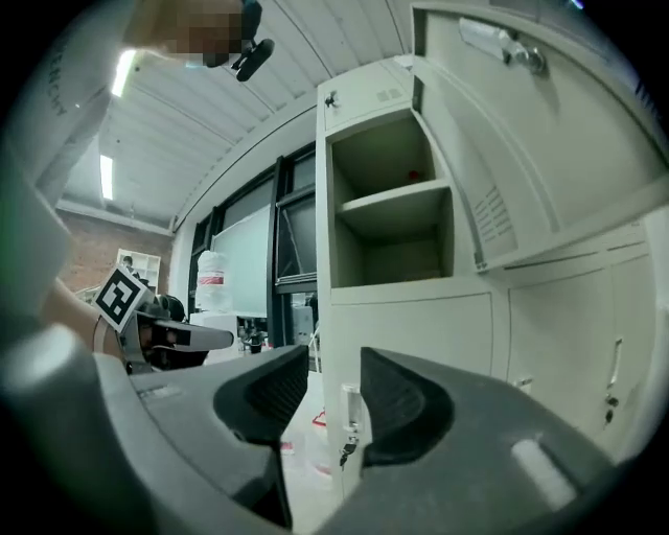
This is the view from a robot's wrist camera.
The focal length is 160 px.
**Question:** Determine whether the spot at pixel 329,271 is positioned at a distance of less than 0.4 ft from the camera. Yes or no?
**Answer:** No.

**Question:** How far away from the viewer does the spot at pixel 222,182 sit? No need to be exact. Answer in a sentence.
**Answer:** From the lens, the spot at pixel 222,182 is about 6 ft away.

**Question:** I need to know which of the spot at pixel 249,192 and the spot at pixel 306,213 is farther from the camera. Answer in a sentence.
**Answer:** Of the spot at pixel 249,192 and the spot at pixel 306,213, the more distant from the viewpoint is the spot at pixel 249,192.

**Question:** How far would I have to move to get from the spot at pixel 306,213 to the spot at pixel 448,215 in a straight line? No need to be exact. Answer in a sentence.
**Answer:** A straight line from the spot at pixel 306,213 to the spot at pixel 448,215 would be 4 ft long.

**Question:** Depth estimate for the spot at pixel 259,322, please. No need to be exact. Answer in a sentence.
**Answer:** From the viewpoint of this photo, the spot at pixel 259,322 is 5 ft away.

